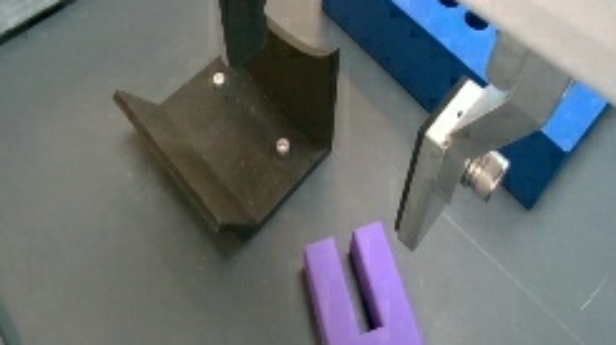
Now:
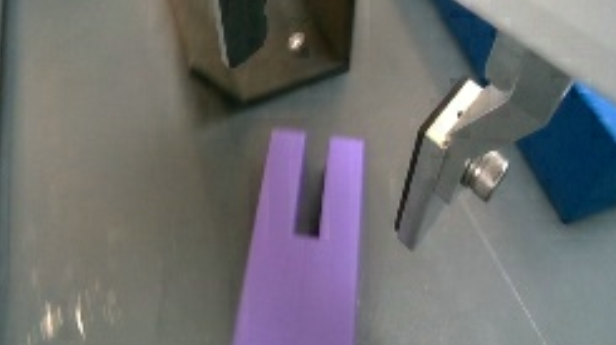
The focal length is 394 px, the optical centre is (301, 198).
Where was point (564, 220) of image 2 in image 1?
[528, 208]
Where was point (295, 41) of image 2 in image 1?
[280, 147]
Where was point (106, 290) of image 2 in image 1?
out of view
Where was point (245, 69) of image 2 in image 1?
[245, 192]
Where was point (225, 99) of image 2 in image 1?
[236, 228]
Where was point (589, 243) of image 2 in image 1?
[548, 217]
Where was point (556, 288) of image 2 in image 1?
[541, 264]
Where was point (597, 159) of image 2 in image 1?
[548, 164]
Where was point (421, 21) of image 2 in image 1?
[368, 78]
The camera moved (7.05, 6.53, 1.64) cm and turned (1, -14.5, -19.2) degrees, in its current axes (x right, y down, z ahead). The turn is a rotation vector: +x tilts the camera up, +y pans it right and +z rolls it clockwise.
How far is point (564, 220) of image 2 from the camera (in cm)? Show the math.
Same point in image 1: (528, 208)
Lens distortion: small
With the camera's turn undone = (528, 208) rotated by (-1, 14.5, 19.2) degrees = (664, 326)
Parallax in y = 326 − 220 = 106 px
Pixels from centre = 326 − 198 = 128 px
Depth = (focal length × move down − pixels from centre × move ahead) / parallax = (394 × 6.53 − 128 × 1.64) / 106 = (2572.82 − 209.92) / 106 = 2362.9 / 106 = 22.3 cm
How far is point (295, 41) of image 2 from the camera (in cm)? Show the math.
Same point in image 1: (280, 147)
Lens distortion: small, but non-square pixels can throw off triangulation
Depth ≈ 26.5 cm
